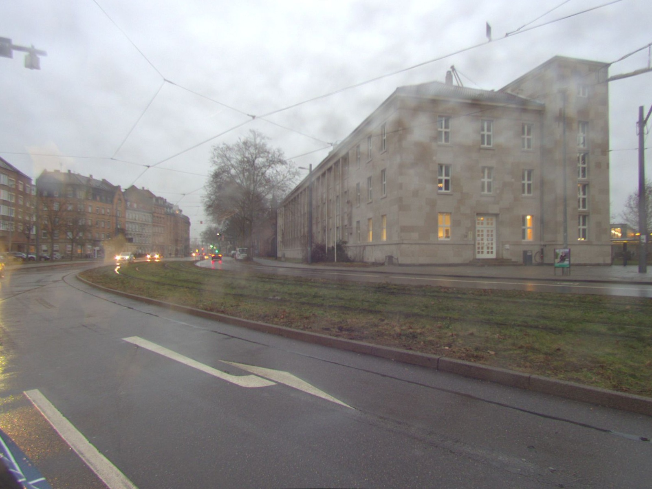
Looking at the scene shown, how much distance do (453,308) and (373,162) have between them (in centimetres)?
2582

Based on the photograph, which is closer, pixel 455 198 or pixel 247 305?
pixel 247 305

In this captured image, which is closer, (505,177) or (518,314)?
(518,314)

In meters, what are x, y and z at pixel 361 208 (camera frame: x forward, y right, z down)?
(37.21, 3.27, -3.17)

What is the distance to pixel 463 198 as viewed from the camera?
30289 millimetres

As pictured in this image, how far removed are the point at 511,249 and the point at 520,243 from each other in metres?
0.88

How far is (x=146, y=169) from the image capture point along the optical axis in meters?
21.1

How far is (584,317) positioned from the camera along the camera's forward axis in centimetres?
824

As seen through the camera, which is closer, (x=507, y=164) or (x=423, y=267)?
(x=423, y=267)

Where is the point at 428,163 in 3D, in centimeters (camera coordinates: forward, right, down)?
(2965, 749, -572)

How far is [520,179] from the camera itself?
31.5 m

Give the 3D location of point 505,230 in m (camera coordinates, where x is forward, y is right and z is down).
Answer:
(31.05, 13.69, -1.08)

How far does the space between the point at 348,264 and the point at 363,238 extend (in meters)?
3.91

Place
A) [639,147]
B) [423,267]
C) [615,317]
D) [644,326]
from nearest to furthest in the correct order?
[644,326]
[615,317]
[639,147]
[423,267]

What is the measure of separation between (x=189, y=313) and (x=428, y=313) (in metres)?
5.37

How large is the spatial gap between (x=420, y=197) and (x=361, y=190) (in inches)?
339

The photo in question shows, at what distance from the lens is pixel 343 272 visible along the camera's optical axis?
27.0 m

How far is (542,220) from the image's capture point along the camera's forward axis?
31.8m

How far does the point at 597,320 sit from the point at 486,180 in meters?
25.0

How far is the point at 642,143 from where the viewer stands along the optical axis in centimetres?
2211

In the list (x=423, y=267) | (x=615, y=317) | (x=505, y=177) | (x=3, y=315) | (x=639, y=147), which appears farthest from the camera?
(x=505, y=177)

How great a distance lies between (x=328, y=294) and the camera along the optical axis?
13073 mm

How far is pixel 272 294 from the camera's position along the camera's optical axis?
1326 centimetres
